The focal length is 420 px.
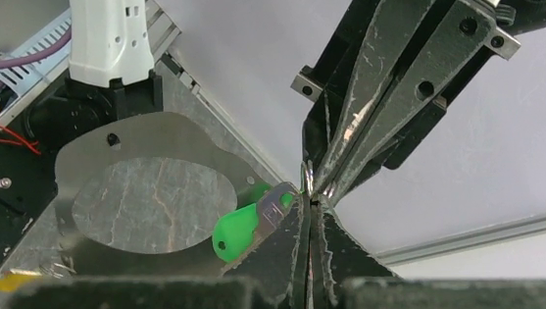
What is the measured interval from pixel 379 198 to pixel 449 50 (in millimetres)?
770

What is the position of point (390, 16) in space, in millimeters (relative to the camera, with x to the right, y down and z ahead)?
(52, -61, 181)

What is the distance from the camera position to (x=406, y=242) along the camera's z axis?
100.2 cm

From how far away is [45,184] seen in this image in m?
0.48

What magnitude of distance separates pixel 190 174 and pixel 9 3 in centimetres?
30.3

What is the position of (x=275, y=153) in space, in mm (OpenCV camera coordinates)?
(9, -2, 892)

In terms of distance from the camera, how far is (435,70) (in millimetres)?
182

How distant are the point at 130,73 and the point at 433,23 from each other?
1.013 feet

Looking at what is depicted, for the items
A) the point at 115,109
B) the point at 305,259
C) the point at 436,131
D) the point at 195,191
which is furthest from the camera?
the point at 436,131

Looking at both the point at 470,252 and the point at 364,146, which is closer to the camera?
the point at 364,146

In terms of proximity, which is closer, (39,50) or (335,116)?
(335,116)

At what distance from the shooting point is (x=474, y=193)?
84.7 centimetres

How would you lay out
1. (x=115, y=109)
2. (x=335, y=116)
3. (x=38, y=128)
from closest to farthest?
(x=335, y=116) < (x=115, y=109) < (x=38, y=128)

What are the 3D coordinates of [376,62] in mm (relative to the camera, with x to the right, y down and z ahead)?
(47, -41, 185)

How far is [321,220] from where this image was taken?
11.5 cm

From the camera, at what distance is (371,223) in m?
0.98

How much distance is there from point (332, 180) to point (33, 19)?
50.2 cm

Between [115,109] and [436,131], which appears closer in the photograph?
[115,109]

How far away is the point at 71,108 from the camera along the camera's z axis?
42.0cm

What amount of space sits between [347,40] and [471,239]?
0.86m

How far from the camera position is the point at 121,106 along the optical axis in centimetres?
40.8

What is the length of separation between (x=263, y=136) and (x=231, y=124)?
2.82 inches

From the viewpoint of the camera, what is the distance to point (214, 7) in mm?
695
